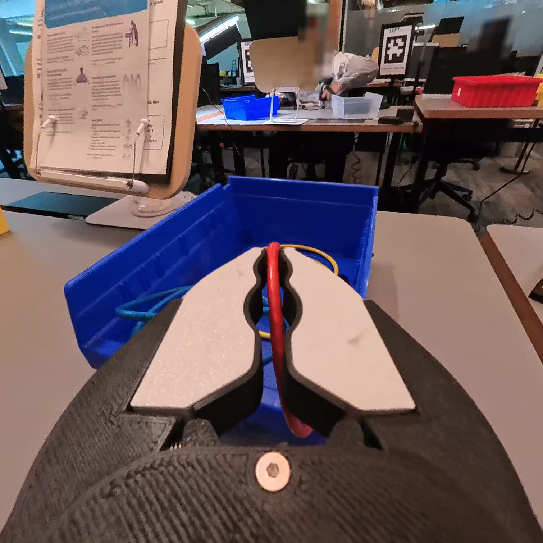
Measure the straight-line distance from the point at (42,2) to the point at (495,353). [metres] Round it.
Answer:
roughly 0.78 metres
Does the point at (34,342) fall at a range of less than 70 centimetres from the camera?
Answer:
yep
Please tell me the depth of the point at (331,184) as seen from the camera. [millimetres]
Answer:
roughly 368 millimetres
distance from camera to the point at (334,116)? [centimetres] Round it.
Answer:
roughly 167 centimetres
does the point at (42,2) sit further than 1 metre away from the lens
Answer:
nope
